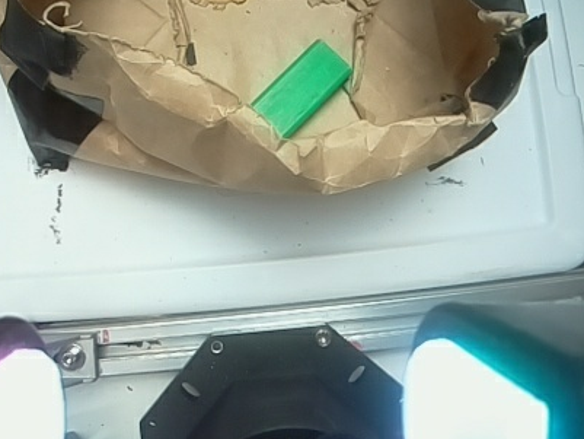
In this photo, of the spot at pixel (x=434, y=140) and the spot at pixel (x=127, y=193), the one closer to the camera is the spot at pixel (x=434, y=140).
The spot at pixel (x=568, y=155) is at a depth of thirty-two centimetres.
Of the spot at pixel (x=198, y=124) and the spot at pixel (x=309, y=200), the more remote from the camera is the spot at pixel (x=309, y=200).
